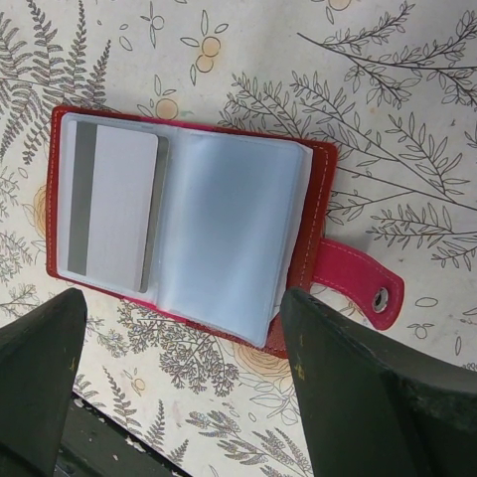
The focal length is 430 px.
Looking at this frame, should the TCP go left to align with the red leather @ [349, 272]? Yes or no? no
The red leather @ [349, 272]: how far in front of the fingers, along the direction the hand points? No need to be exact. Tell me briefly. Looking down the gripper's axis, the fingertips are behind the red leather @ [349, 272] by 3 centimeters.
